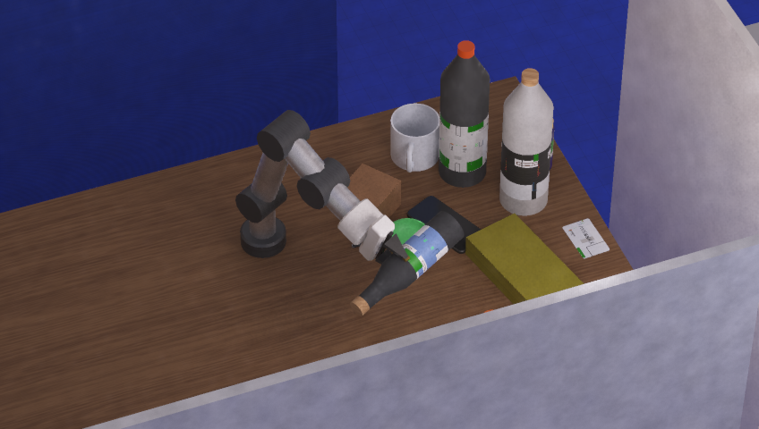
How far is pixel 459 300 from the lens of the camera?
4.70 meters

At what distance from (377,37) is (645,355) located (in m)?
2.42

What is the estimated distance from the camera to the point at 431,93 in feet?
20.97

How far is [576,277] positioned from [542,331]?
1.916 feet

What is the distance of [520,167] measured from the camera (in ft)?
15.60

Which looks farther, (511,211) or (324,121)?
(324,121)

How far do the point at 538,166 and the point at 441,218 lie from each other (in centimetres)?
29.3

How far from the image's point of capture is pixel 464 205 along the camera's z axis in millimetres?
4860

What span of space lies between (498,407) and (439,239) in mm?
428

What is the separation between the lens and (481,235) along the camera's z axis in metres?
4.74

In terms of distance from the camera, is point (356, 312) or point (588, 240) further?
point (588, 240)

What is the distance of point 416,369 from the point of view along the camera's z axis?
13.296 ft

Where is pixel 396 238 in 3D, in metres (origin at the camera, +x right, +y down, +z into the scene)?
(0.029, 0.040, 4.496)

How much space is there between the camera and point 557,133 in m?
6.30

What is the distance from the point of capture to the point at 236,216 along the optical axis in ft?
15.88

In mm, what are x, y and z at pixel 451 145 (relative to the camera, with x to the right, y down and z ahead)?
(130, -125, 4821)

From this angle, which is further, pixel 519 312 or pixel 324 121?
pixel 324 121

